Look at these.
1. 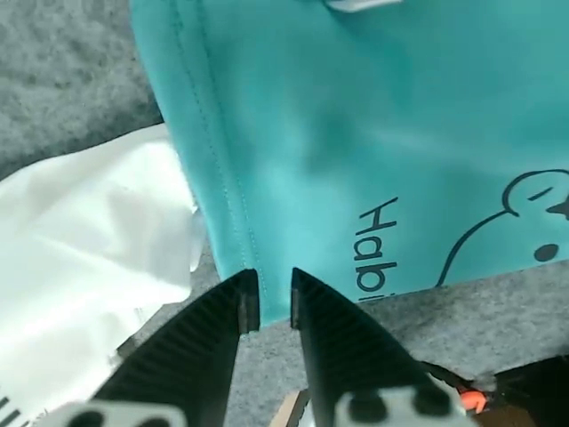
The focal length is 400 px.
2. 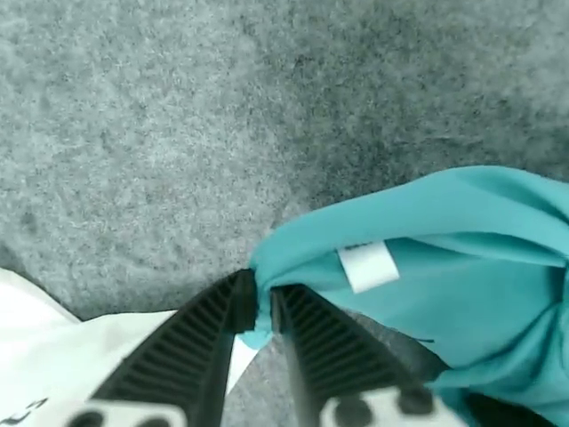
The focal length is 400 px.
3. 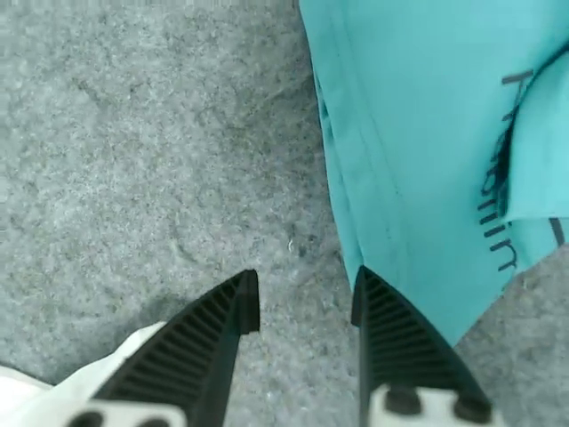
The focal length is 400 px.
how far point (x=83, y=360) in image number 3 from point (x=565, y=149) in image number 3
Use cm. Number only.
24.3
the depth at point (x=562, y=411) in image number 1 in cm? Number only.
24.9
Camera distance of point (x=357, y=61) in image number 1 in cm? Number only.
13.4
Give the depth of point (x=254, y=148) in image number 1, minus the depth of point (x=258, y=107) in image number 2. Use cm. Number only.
-2.8
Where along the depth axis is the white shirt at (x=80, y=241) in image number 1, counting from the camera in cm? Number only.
12.4
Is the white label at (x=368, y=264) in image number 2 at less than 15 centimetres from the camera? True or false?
True.
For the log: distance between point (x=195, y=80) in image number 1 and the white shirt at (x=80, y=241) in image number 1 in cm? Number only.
6.2
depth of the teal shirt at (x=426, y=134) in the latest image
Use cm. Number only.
17.6
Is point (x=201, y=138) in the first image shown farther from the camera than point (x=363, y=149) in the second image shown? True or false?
False.
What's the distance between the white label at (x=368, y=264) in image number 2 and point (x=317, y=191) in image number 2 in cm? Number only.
6.6
